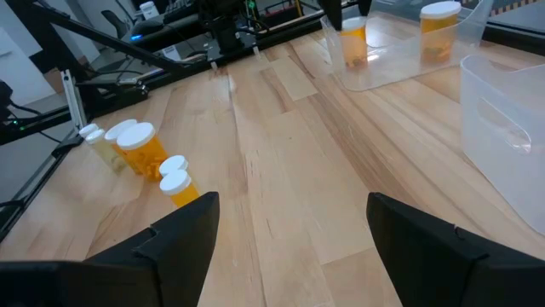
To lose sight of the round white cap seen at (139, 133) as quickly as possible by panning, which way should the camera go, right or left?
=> right
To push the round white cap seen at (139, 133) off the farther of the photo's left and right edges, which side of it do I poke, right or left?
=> left
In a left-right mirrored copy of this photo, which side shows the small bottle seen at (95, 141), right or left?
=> right
